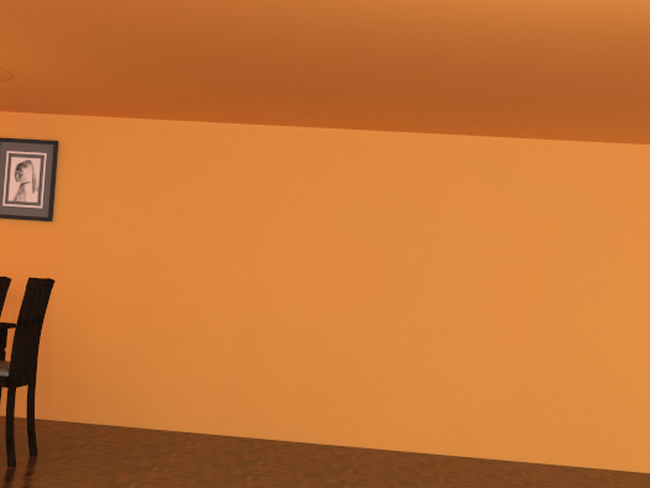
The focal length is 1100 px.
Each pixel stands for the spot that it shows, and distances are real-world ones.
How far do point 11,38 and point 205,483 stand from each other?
196 centimetres

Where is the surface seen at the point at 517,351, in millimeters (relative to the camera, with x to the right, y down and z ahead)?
(1014, 570, 5898)

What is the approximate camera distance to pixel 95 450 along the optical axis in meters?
5.13

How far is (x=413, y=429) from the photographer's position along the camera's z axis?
5911 mm

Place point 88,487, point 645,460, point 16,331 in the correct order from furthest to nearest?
point 645,460, point 16,331, point 88,487

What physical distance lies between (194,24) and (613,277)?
3.06 m

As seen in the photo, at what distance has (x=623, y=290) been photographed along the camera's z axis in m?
5.88

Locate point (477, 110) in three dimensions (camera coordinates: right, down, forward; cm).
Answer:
(70, -62, 515)

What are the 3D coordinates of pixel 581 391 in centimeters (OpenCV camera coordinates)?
(134, 77, 587)

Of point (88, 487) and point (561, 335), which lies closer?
point (88, 487)

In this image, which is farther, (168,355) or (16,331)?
(168,355)

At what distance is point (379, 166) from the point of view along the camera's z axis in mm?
5982

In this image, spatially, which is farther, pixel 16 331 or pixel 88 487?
pixel 16 331

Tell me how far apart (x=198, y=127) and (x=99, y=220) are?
76cm

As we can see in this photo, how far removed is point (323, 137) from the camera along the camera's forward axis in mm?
6007

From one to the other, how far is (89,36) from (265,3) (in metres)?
0.92

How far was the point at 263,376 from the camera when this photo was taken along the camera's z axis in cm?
597

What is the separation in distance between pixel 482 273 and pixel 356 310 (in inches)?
27.6

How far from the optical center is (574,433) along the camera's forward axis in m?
5.87

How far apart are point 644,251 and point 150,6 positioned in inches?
132

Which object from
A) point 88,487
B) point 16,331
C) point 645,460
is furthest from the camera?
point 645,460

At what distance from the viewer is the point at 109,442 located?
17.7ft

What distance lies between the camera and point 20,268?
6070 millimetres
